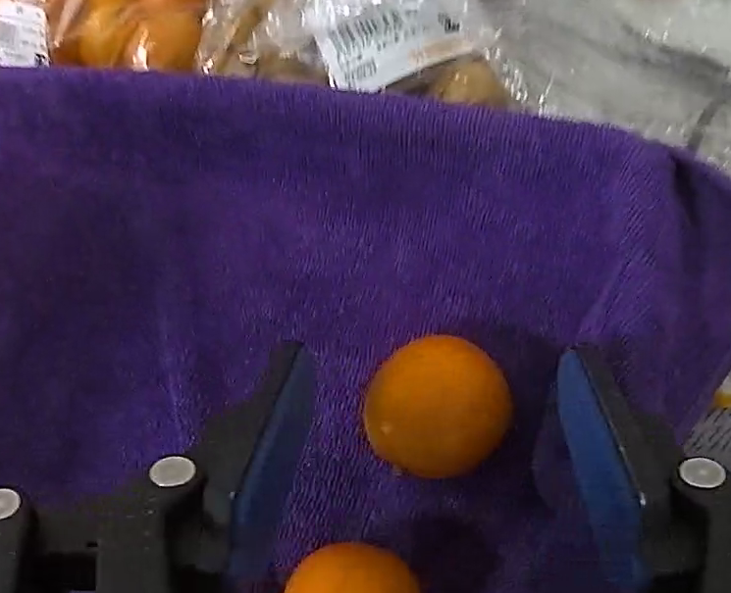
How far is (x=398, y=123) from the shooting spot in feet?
0.530

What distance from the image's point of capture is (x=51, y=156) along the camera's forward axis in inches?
8.32

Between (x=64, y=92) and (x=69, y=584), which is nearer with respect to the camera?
(x=69, y=584)

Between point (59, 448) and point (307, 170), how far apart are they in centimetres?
11.9

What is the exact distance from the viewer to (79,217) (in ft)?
0.668

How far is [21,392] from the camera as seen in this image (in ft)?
0.588

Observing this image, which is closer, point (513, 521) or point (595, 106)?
point (513, 521)

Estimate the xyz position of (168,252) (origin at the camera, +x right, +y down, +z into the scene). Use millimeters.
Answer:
(-65, -13, 191)

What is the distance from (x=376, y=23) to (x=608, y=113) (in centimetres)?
8.1

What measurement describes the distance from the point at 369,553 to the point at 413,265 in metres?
0.083

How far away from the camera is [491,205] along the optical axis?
0.162 metres

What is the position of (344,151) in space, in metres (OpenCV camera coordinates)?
(-0.006, -0.042, 0.172)

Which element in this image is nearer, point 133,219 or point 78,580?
point 78,580

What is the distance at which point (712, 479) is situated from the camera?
0.072 meters

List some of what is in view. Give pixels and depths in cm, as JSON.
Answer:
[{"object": "kumquat", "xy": [438, 402], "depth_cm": 13.2}, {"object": "towel", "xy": [228, 222], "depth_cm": 19.1}]

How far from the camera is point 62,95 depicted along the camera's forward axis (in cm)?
19.5

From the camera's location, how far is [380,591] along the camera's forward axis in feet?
0.389

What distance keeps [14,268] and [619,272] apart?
20.3cm
